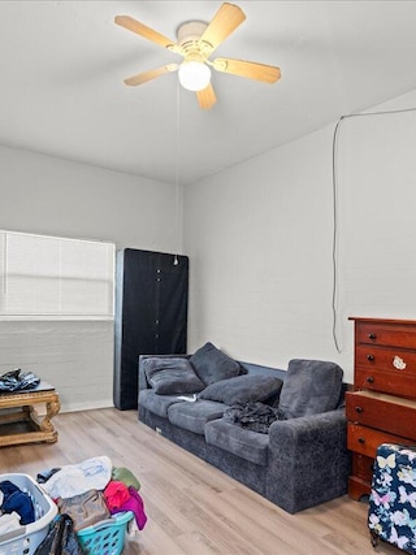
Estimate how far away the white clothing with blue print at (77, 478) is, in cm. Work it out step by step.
Opposite edges: (41, 487), (112, 468)
Real size: about 39.5 cm
Size in the image = sqrt((112 - 41)^2 + (487 - 468)^2) = 73 px
Focal length: about 410 px
Depth = focal length * real size / size in the image = 410 * 39.5 / 73 = 221.8 cm
